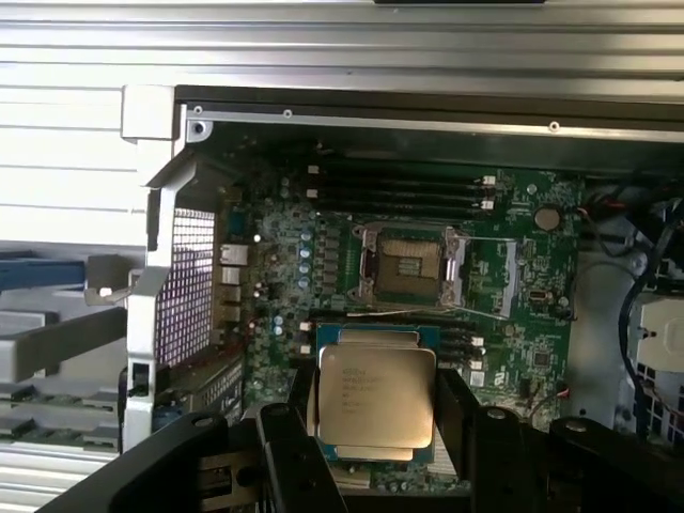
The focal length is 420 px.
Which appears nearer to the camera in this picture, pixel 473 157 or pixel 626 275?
pixel 473 157

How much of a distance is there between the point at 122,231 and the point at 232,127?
0.24m

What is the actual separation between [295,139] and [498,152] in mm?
148

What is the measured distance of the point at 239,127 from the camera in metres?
0.25

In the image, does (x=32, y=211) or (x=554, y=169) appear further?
(x=32, y=211)

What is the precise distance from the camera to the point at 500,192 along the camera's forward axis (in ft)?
1.19

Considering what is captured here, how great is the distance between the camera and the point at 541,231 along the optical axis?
36.1 centimetres

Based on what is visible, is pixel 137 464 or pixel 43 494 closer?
pixel 137 464

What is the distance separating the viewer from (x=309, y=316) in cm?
37.8

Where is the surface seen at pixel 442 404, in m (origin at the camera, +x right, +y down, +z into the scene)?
(0.032, 0.045, 0.131)

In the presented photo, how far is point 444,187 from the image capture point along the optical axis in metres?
0.36

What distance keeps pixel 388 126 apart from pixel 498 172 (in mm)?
179

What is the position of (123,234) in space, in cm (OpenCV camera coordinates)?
(-21.9, -2.7, 42.1)

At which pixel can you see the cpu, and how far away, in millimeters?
(372, 397), 137 millimeters

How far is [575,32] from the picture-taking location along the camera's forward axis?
36.8 cm

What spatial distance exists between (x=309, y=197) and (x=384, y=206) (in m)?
0.07

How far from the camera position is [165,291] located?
0.822 ft

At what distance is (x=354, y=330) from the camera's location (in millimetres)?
147
